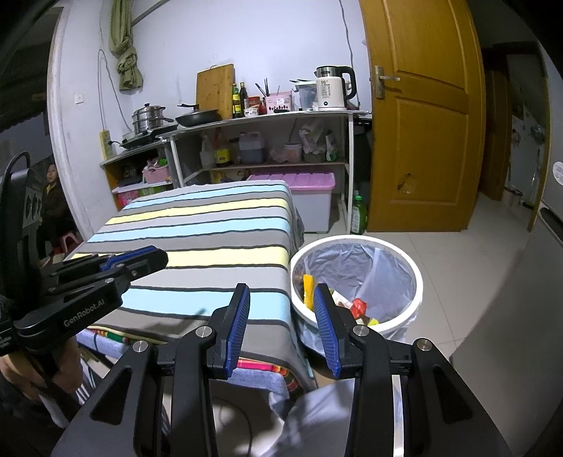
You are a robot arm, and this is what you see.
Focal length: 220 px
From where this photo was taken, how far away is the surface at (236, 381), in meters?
Approx. 0.193 meters
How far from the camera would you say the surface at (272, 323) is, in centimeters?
Approx. 23.8 centimeters
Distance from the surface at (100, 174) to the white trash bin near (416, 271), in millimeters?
Approx. 1889 millimeters
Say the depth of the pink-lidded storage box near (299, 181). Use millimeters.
Approx. 1208 millimeters
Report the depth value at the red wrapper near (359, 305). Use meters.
Approx. 0.407 meters
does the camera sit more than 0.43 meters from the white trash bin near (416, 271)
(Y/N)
N
